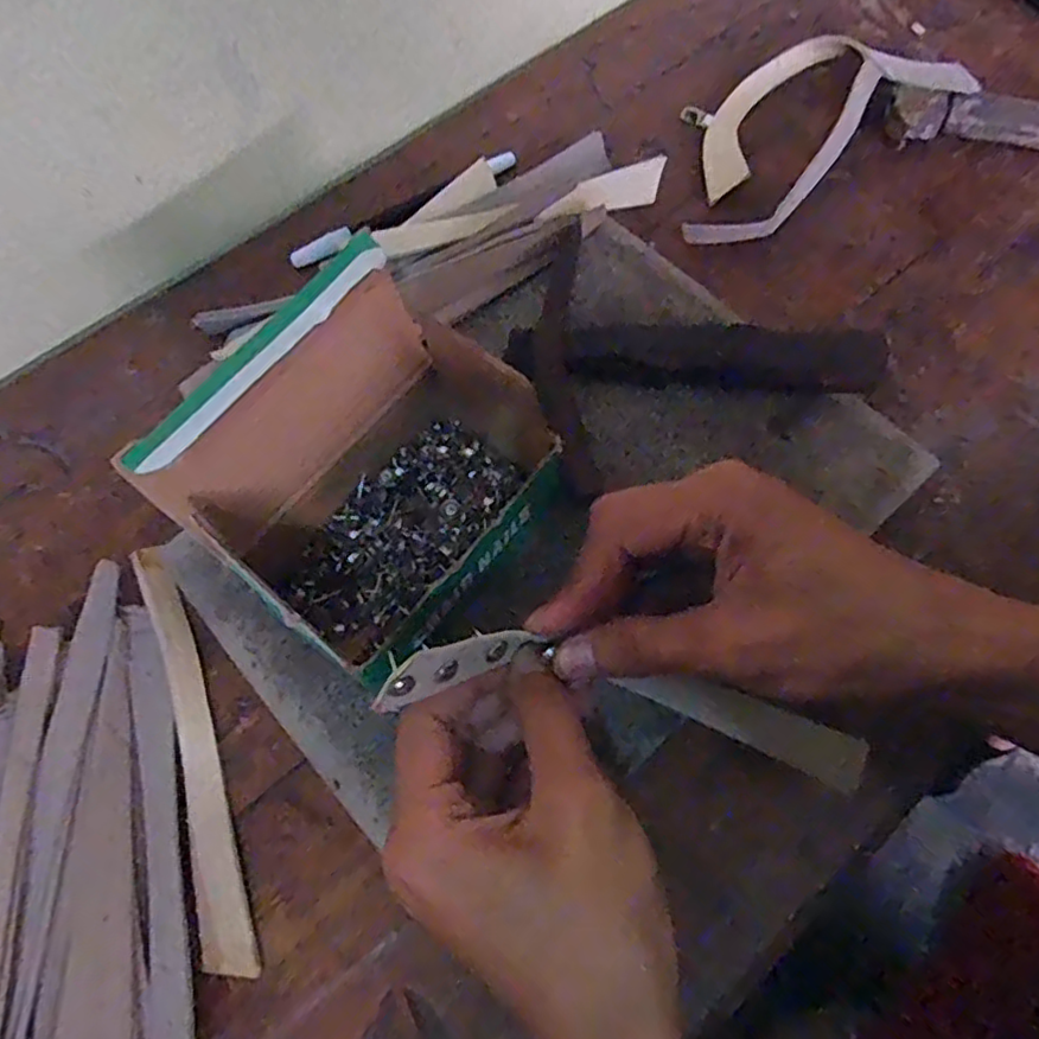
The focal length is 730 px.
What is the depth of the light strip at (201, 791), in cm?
30.8
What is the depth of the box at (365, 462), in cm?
28.4
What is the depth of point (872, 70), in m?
0.427
